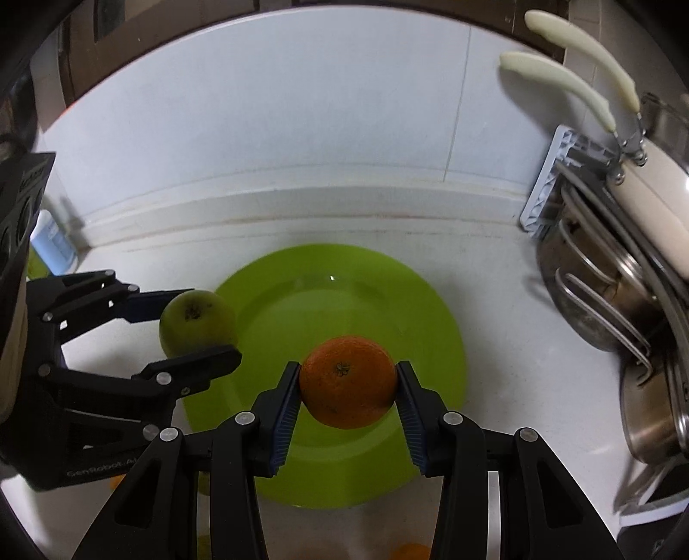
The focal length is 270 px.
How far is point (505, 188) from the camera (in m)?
0.29
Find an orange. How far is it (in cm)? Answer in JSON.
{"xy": [348, 378], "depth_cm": 9.7}
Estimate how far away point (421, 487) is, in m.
0.14
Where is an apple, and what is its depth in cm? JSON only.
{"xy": [197, 319], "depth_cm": 12.4}
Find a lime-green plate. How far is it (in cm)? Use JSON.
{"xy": [295, 298], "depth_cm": 23.4}
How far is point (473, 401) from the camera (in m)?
0.18
